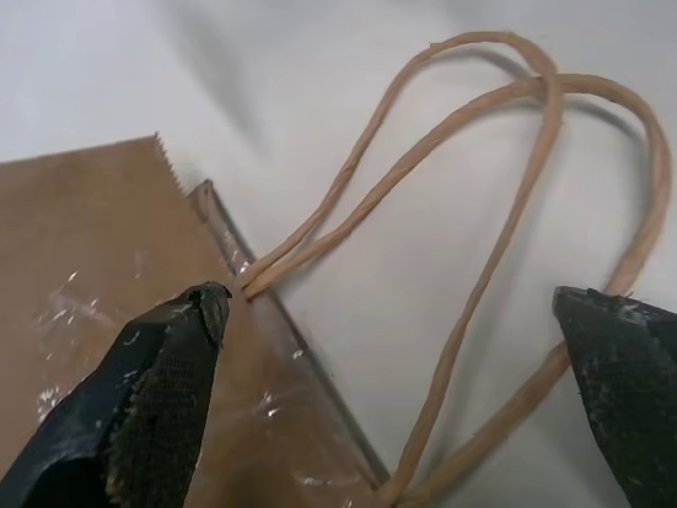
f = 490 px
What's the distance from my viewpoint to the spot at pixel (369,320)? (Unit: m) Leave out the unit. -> 0.123
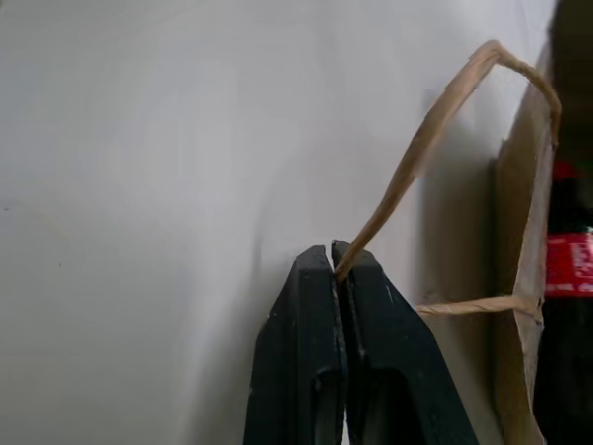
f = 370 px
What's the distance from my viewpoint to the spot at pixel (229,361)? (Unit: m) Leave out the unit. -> 0.092
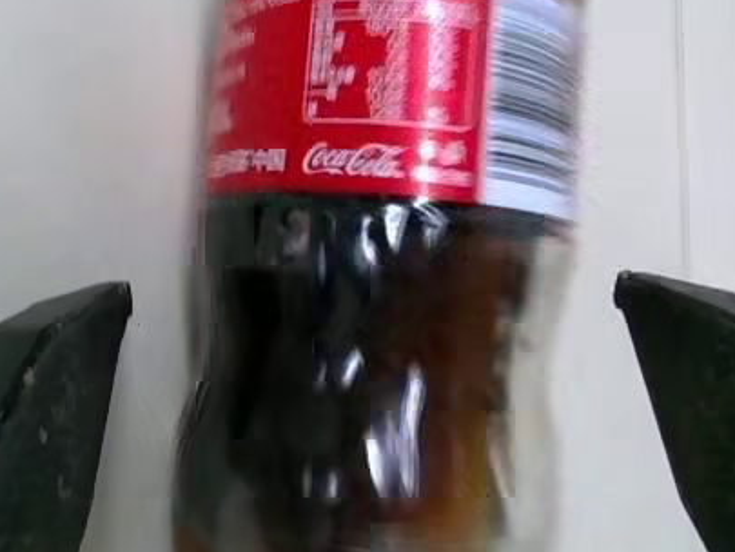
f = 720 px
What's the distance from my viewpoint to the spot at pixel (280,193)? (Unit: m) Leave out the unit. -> 0.099
